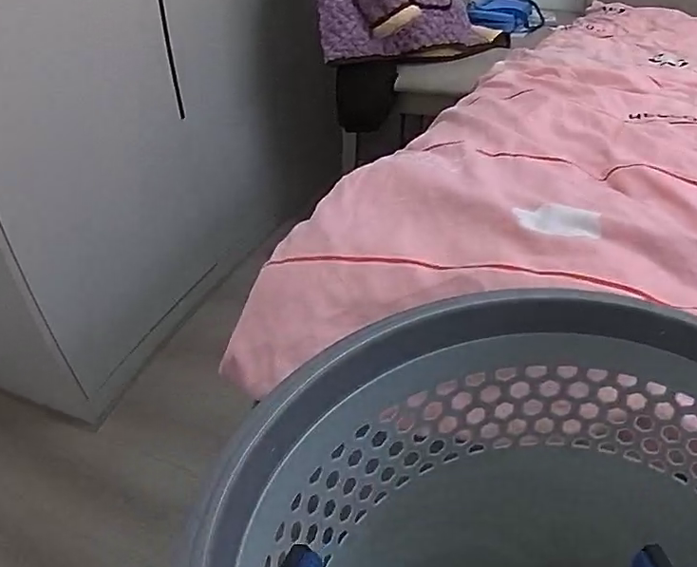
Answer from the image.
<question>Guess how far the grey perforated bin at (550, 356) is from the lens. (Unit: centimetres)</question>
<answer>25.4 centimetres</answer>
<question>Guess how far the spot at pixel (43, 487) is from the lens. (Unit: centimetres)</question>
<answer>106.7 centimetres</answer>
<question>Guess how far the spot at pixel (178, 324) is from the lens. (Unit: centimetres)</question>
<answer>141.7 centimetres</answer>
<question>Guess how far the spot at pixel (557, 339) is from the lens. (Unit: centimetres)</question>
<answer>25.0 centimetres</answer>
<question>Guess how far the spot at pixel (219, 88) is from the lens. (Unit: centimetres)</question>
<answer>137.7 centimetres</answer>
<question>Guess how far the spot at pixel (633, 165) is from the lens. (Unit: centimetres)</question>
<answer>56.8 centimetres</answer>
